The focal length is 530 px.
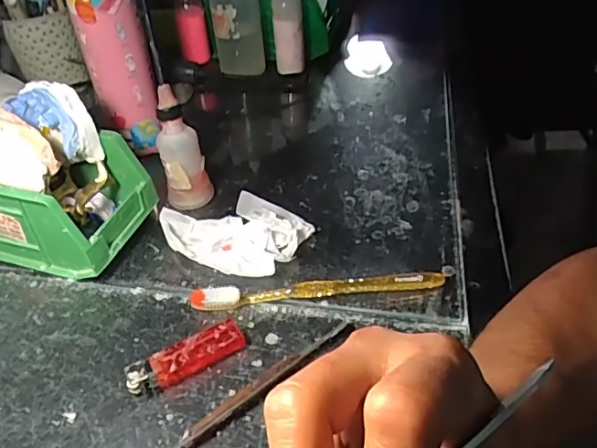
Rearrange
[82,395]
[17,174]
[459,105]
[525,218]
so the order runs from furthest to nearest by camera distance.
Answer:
[525,218] > [459,105] > [17,174] > [82,395]

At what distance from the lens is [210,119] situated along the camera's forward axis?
743 millimetres

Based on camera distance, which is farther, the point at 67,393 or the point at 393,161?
the point at 393,161

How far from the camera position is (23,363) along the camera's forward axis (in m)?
0.38

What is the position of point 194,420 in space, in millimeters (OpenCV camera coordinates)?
(-66, 124, 338)

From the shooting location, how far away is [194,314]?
40.3 centimetres

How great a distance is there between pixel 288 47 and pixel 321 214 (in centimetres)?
29.0

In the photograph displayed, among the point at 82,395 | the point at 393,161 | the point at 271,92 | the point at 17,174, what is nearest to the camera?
the point at 82,395

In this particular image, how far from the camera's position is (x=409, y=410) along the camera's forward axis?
0.487ft

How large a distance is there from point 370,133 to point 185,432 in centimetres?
36.3

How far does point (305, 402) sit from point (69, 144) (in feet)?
1.11

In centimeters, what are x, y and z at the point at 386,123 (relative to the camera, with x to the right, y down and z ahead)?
(9.6, -11.0, 58.8)

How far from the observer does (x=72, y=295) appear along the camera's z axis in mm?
422

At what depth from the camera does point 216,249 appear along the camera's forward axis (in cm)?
44.8

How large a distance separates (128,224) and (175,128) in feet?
0.30

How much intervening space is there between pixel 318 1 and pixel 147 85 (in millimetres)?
289

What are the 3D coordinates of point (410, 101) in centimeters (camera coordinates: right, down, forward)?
(12.7, -14.1, 61.5)

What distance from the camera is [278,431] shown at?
16.3 cm

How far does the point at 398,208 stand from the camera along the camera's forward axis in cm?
47.5

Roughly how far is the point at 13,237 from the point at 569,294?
16.17 inches

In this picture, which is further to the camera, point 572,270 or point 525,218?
point 525,218

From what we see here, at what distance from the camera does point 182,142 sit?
0.46m

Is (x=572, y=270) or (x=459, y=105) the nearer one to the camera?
(x=572, y=270)
